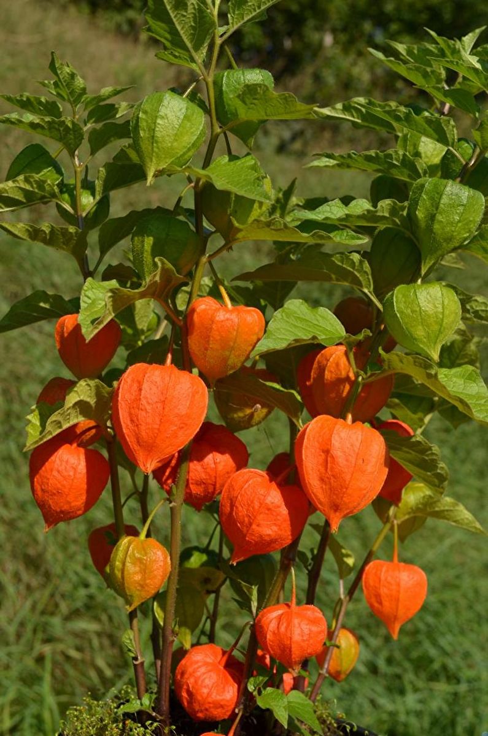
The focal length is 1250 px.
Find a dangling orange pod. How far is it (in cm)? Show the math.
Position in the image: (340, 466)
Opposite edges: (330, 417), (349, 514)
Size in pixels = √((349 − 330)² + (514 − 417)²) = 99 px
True size ≈ 4.7 cm
Depth = focal length × true size ÷ size in pixels = 1250 × 4.7 ÷ 99 = 59.3 cm
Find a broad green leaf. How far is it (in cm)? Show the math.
Position in the image: (392, 119)
Opposite edges: (317, 107), (455, 131)
Size in pixels = √((455 − 317)² + (131 − 107)²) = 140 px
True size ≈ 6.9 cm
Depth = focal length × true size ÷ size in pixels = 1250 × 6.9 ÷ 140 = 61.6 cm
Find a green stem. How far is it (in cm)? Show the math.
Position in the image: (171, 590)
Opposite edges: (164, 722), (189, 444)
Size in pixels = √((189 − 164)² + (722 − 444)²) = 279 px
True size ≈ 14.5 cm
Depth = focal length × true size ÷ size in pixels = 1250 × 14.5 ÷ 279 = 65.0 cm
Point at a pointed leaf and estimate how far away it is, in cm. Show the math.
Position in the image: (299, 327)
Opposite edges: (258, 342), (338, 320)
Size in pixels = √((338 − 258)² + (342 − 320)²) = 83 px
True size ≈ 4.0 cm
Depth = focal length × true size ÷ size in pixels = 1250 × 4.0 ÷ 83 = 60.2 cm
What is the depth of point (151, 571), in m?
0.623
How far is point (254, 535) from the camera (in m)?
0.616
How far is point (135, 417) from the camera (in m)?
0.591
